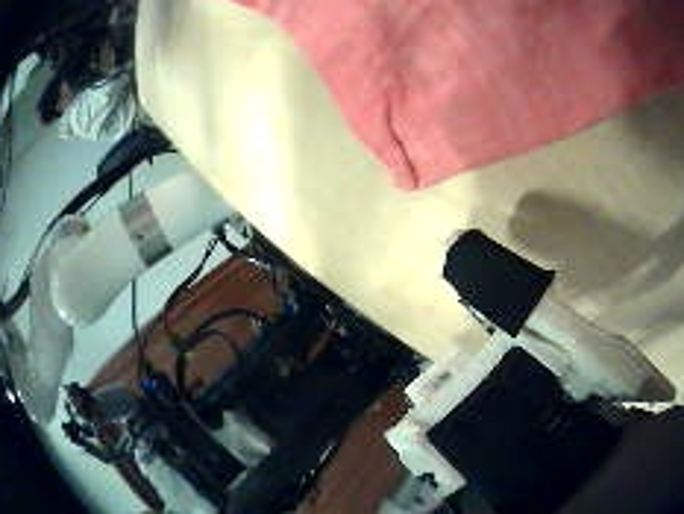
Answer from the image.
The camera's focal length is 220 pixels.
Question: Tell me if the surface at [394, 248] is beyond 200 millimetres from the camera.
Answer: No

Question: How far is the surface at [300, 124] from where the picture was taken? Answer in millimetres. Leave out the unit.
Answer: 106

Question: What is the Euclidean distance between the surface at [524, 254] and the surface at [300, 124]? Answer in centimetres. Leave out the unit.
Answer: 12.5

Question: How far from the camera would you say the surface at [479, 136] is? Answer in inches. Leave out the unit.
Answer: 2.2

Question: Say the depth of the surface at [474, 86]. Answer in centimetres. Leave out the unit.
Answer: 4.8

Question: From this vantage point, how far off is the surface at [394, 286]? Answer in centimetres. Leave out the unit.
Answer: 13.7

